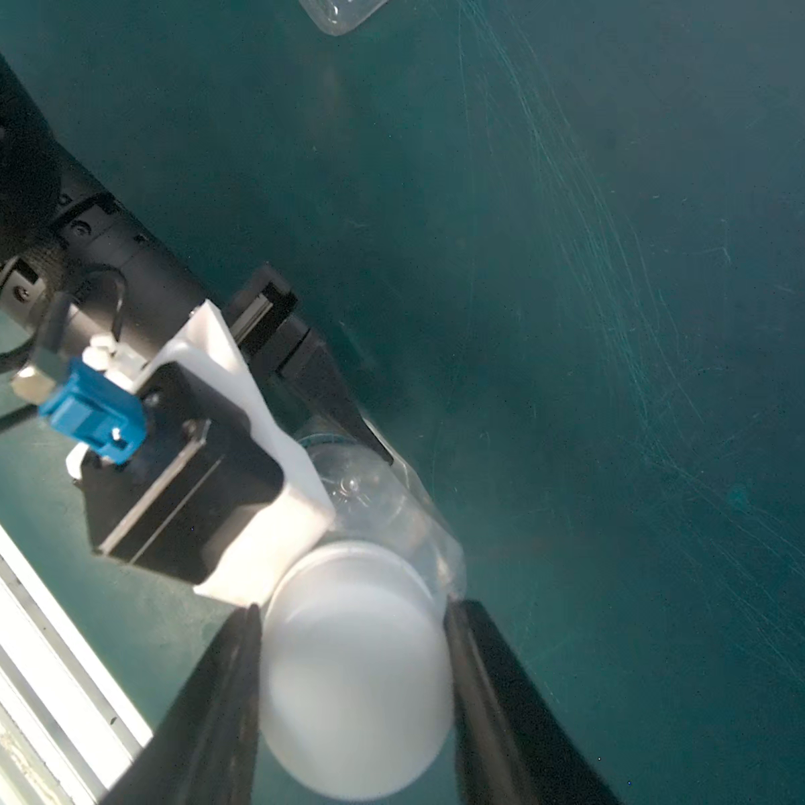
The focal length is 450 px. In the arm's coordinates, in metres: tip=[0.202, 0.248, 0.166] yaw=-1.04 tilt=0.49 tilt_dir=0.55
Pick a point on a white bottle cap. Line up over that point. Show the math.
White bottle cap: pixel (353, 669)
Where the gripper would land: (341, 635)
Offset right in the picture ≈ 0.003 m
Offset up in the picture ≈ -0.004 m
Picture right, in the arm's axes = (cos(yaw), sin(yaw)) = (cos(-1.04), sin(-1.04)) = (0.506, -0.862)
Picture up, in the arm's axes = (-sin(yaw), cos(yaw)) = (0.862, 0.506)
Move = offset right × picture right + offset up × picture up = 0.003 × (0.506, -0.862) + (-0.004) × (0.862, 0.506) = (-0.002, -0.005) m
Target = tip + move = (0.202, 0.248) + (-0.002, -0.005) = (0.200, 0.243) m
Length of the move = √((-0.002)² + (-0.005)²) = 0.005 m
Lined up before the move (within 0.02 m)? 0.005 < 0.02, so yes
